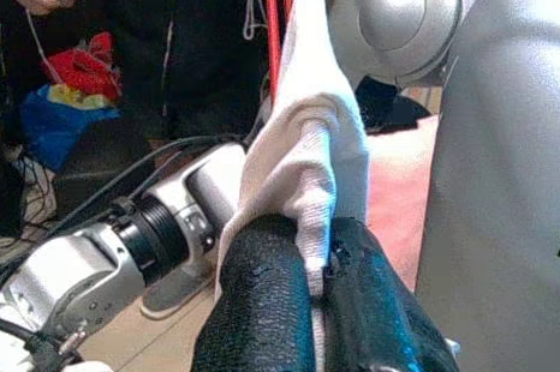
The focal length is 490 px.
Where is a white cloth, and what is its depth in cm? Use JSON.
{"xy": [304, 174], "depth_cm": 7.6}
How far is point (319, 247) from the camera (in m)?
0.07
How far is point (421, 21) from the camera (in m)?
0.33
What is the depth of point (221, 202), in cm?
35.2
